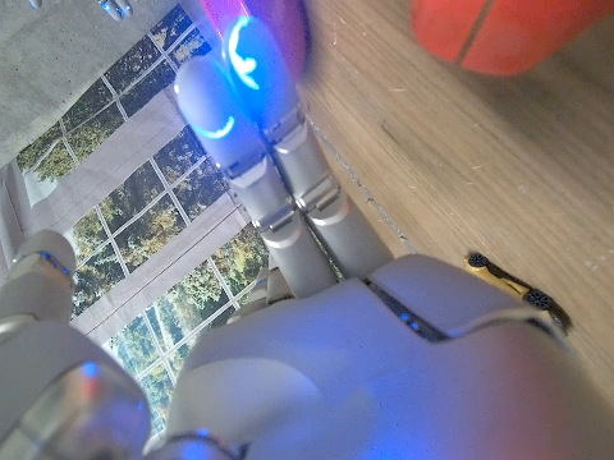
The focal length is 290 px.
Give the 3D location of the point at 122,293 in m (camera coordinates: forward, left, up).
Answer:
(0.655, 0.462, -0.146)

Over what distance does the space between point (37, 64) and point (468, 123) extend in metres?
1.10

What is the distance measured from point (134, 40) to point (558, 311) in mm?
1134

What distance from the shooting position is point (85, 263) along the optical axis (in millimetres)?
689

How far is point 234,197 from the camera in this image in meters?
0.69

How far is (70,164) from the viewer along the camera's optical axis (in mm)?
782

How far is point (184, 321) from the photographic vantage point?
0.62 meters

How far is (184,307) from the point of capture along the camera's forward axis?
630mm

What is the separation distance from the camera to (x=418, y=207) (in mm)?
283

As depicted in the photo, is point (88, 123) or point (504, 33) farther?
point (88, 123)

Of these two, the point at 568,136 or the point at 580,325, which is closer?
the point at 568,136

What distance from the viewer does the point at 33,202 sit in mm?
767

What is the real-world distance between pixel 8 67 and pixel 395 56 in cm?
106.9

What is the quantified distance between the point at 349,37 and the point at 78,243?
836 mm

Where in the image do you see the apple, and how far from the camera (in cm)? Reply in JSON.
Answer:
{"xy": [480, 31], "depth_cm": 7.2}

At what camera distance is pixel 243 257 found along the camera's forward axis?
0.65m

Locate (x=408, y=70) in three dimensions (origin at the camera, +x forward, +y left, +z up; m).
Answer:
(0.187, -0.060, 0.089)

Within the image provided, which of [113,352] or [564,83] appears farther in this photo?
[113,352]
